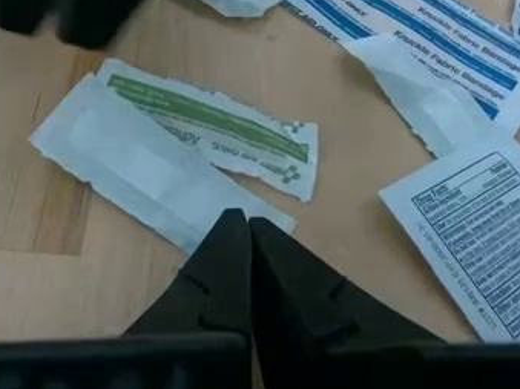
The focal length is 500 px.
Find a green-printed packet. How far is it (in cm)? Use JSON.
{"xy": [258, 146], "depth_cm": 12.5}
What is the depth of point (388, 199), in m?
0.12
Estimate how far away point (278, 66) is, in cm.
14.1
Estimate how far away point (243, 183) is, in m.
0.12
